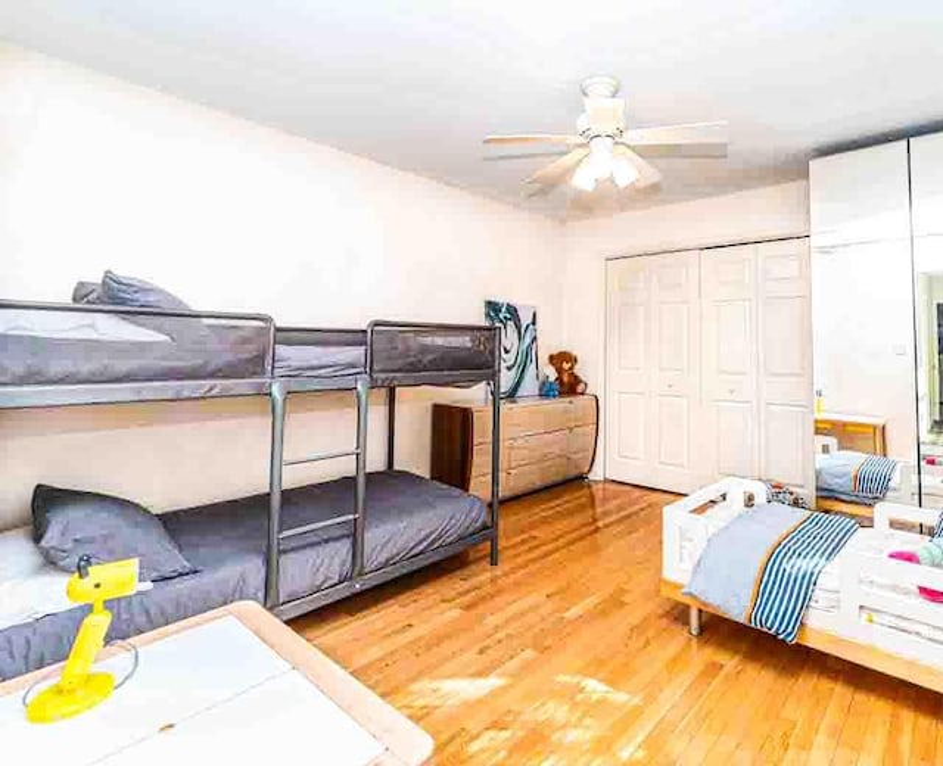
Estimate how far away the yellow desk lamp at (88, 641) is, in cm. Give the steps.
Edge pixels: (119, 560), (63, 719)
Real size: about 38.1 cm
Size in pixels = sqrt((119 - 63)^2 + (719 - 560)^2) = 169 px
Focal length: about 520 px
Distance from the camera = focal length * real size / size in pixels = 520 * 38.1 / 169 = 117.2 cm
